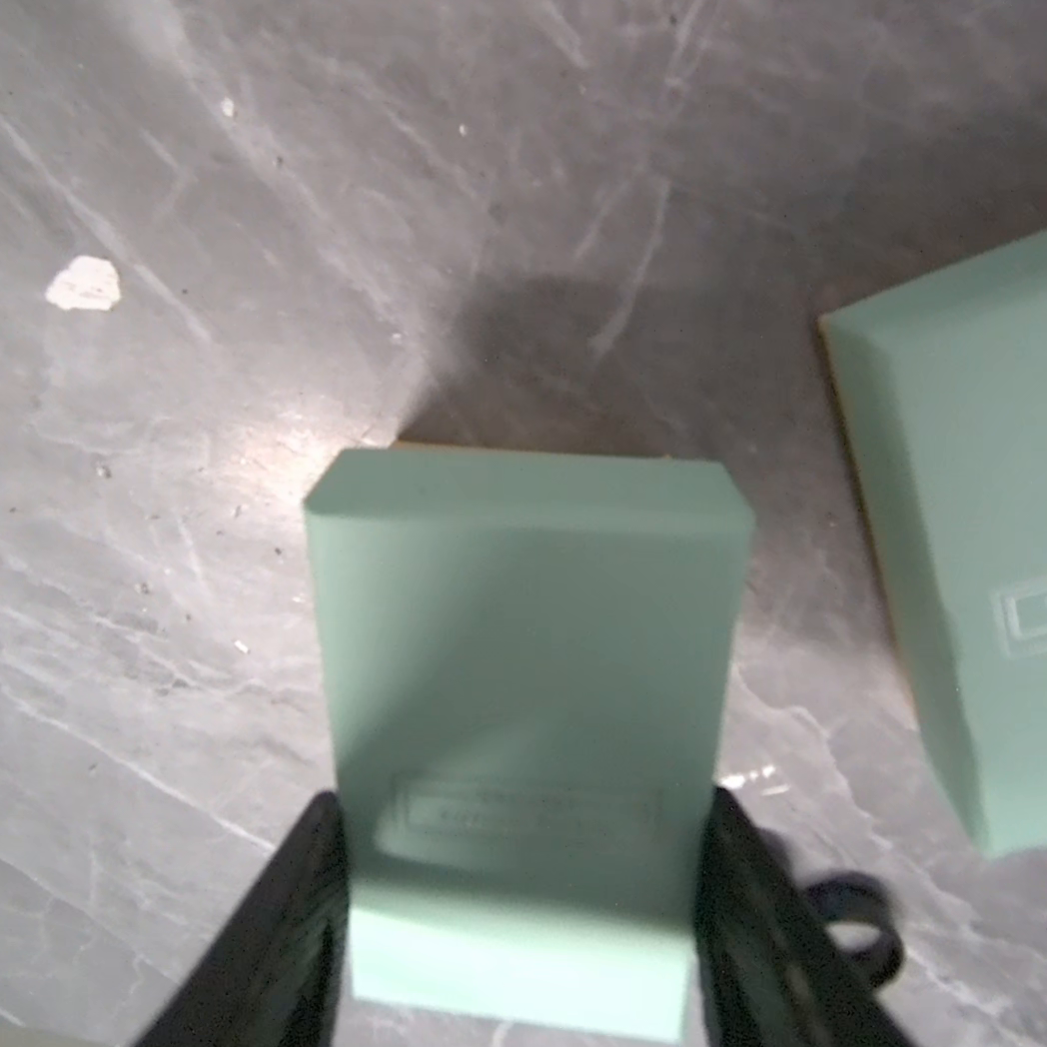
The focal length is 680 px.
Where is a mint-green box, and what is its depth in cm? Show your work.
Position in the image: (475, 798)
Edges: (328, 705), (715, 755)
Apparent size = √((715 - 328)² + (755 - 705)²) = 390 px
Actual size ≈ 4.7 cm
Distance from the camera = focal length · actual size / apparent size = 680 · 4.7 / 390 = 8.2 cm
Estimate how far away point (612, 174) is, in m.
0.10
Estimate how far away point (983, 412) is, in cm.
7.9
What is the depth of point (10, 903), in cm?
16.6
